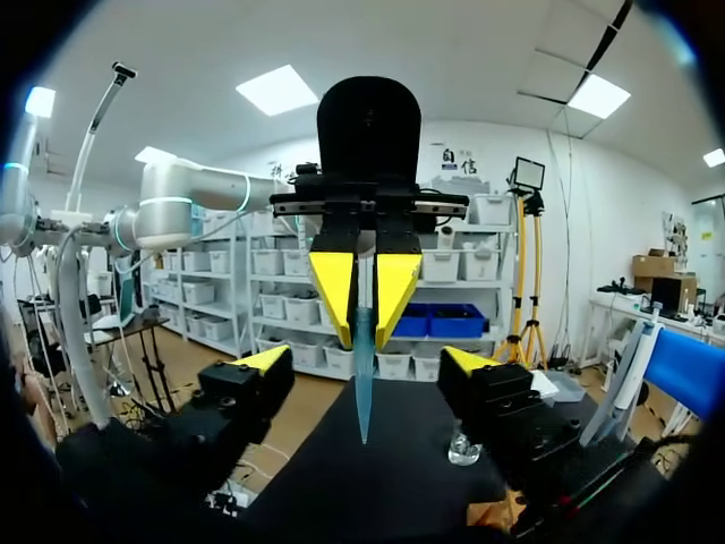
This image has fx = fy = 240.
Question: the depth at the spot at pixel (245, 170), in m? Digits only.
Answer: 2.781

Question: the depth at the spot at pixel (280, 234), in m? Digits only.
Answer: 2.045

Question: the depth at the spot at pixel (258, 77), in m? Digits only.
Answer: 1.383

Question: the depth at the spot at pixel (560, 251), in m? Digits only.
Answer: 1.855

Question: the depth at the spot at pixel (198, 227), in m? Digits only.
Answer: 2.674

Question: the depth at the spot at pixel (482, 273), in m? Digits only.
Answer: 1.615

